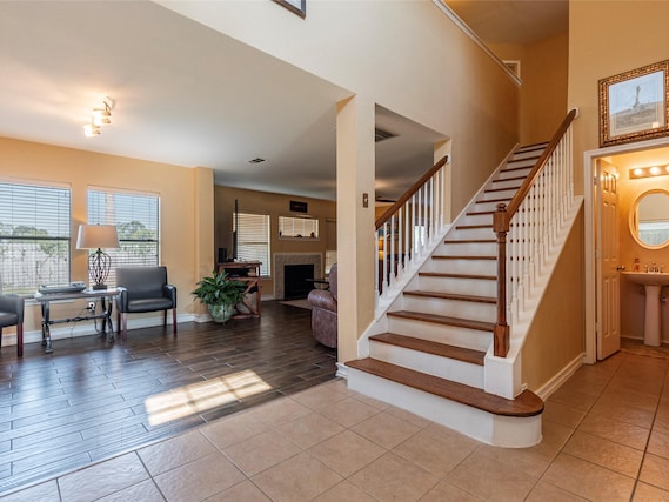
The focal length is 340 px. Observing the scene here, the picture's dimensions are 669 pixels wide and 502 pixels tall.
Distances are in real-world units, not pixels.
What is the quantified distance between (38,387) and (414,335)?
3.21 metres

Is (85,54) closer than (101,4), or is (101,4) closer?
(101,4)

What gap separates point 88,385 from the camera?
301 centimetres

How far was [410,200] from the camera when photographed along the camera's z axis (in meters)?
3.74

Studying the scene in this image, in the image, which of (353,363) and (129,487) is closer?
(129,487)

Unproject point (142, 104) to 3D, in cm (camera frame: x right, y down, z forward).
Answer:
(-174, -134, 319)

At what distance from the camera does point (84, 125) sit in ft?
12.3

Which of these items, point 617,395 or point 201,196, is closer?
point 617,395

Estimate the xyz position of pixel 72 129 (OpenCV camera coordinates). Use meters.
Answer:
(-2.89, -1.34, 3.90)

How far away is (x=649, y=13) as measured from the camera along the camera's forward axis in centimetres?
311

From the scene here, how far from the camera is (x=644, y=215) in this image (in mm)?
4133

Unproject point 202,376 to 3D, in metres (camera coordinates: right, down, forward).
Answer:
(-1.19, 1.14, 3.15)

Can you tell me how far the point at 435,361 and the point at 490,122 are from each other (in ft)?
12.5

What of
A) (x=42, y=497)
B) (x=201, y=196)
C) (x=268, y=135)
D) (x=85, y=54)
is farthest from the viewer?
(x=201, y=196)

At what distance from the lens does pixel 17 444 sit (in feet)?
6.94

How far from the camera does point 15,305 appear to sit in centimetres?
383

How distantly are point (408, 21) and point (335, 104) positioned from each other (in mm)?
1251

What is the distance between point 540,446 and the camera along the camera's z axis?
1.95 m

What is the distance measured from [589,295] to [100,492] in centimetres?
411

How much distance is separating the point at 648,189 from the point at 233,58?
4906 mm

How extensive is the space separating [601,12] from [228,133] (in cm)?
415

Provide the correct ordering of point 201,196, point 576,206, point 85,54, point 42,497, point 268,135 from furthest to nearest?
point 201,196, point 268,135, point 576,206, point 85,54, point 42,497

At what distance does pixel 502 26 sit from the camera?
19.7ft
